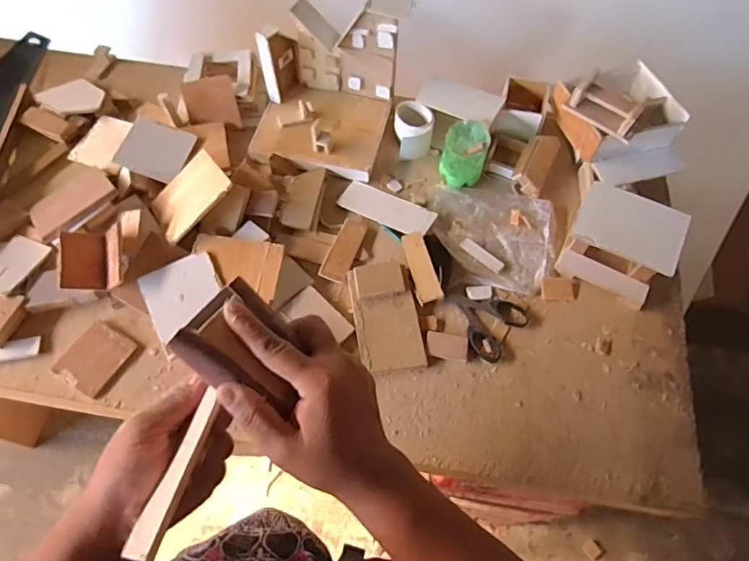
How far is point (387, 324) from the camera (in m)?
0.578
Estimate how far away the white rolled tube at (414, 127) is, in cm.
70.0
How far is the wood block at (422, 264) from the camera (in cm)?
61.4
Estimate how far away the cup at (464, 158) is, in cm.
67.4
